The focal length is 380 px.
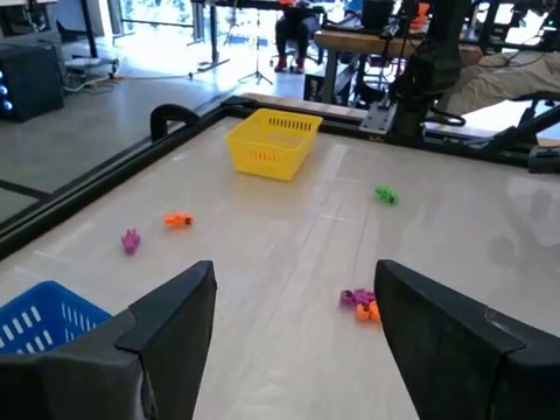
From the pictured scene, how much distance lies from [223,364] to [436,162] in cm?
53.1

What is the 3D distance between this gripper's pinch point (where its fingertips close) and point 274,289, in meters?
0.283

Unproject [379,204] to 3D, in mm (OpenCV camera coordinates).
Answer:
(139, -7, 541)

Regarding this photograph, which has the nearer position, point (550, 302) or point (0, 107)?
point (550, 302)

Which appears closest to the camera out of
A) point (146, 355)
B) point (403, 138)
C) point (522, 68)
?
point (146, 355)

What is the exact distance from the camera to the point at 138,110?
3047 millimetres

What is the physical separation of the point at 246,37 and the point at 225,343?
3.673 metres

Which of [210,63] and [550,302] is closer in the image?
[550,302]

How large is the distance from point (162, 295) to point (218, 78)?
3800 mm

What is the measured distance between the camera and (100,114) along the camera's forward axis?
2903mm

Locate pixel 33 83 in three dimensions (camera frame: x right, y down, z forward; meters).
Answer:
(-1.878, -0.963, 2.764)

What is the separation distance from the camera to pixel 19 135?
8.187ft

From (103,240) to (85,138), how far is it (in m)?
2.408

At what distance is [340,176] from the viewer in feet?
2.007

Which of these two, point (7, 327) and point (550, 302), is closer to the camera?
point (7, 327)

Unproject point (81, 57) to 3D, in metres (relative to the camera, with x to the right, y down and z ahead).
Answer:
(-1.910, -1.460, 3.516)

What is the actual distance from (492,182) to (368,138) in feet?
0.749

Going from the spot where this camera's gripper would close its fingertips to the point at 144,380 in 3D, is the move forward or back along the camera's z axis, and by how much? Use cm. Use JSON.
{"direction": "back", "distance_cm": 5.3}

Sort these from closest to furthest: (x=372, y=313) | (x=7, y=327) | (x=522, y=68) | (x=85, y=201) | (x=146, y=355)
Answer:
(x=146, y=355) → (x=7, y=327) → (x=372, y=313) → (x=85, y=201) → (x=522, y=68)

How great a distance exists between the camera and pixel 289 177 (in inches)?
22.85

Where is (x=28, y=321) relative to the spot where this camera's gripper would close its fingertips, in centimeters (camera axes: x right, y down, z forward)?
(-19.9, 6.7, 17.1)

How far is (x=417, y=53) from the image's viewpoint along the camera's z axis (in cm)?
63.0

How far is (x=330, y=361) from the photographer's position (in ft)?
1.045

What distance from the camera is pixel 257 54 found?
346.8 cm

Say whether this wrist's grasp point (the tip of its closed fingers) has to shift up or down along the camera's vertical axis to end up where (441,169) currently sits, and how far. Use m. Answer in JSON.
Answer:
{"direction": "up", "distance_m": 0.088}

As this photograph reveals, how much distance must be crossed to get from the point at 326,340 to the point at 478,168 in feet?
1.578

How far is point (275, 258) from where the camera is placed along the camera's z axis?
43.0cm
